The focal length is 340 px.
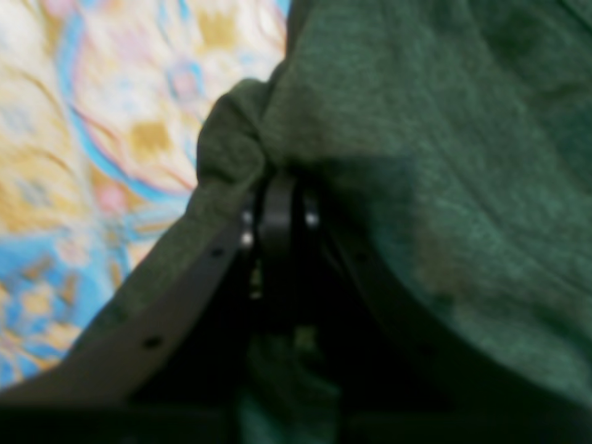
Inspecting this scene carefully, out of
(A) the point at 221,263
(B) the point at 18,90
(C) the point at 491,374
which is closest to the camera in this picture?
(C) the point at 491,374

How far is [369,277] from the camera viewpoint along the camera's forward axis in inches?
3.00

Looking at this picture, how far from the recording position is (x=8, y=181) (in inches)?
4.58

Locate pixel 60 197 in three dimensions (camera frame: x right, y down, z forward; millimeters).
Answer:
(-85, -9, 119)

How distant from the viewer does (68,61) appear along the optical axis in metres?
0.108

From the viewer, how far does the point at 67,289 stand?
0.128 m

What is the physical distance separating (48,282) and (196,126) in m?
0.085

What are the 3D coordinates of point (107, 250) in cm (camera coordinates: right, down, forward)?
(-7.1, 1.1, 12.5)

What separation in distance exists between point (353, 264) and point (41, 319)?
12.9cm

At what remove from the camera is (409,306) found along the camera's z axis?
68 millimetres

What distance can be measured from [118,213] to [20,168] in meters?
0.036

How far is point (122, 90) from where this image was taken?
11.1cm

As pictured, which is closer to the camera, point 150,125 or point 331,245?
point 331,245

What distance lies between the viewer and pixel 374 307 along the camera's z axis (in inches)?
2.66

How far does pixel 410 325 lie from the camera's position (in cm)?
6.3

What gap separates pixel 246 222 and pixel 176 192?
4.0 cm

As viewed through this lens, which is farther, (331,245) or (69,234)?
(69,234)

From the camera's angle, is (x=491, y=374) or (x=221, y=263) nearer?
(x=491, y=374)

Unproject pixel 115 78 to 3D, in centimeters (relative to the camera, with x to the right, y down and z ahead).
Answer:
(-6.0, -4.8, 11.0)

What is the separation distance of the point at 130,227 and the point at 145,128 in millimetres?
37

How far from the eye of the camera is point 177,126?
4.50 inches

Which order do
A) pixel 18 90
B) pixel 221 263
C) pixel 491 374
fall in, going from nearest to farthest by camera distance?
pixel 491 374, pixel 221 263, pixel 18 90
